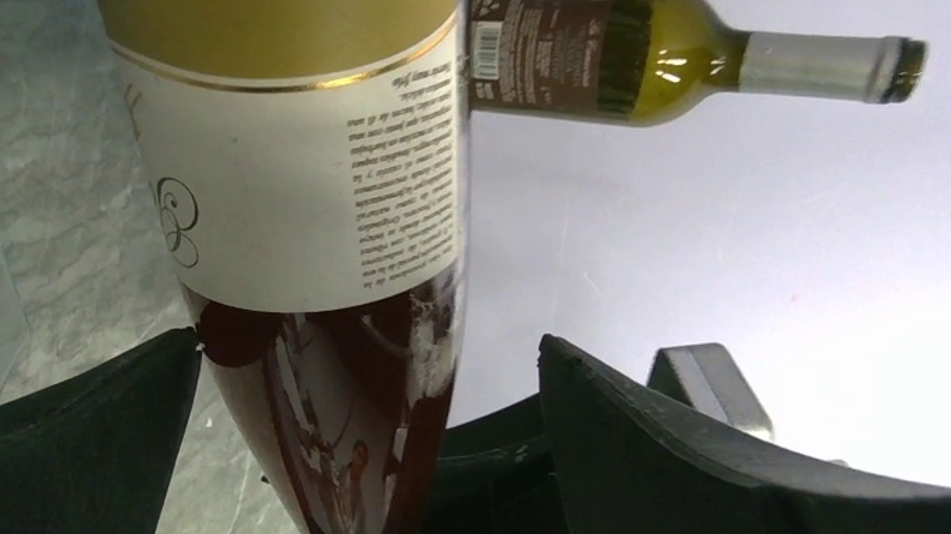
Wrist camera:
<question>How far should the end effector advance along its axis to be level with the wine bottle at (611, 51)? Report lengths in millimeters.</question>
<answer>about 198 mm</answer>
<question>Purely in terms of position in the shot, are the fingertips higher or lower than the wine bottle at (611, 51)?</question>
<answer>lower</answer>
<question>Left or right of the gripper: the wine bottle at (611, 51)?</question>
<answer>right</answer>
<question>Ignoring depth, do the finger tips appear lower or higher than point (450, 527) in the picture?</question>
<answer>higher</answer>
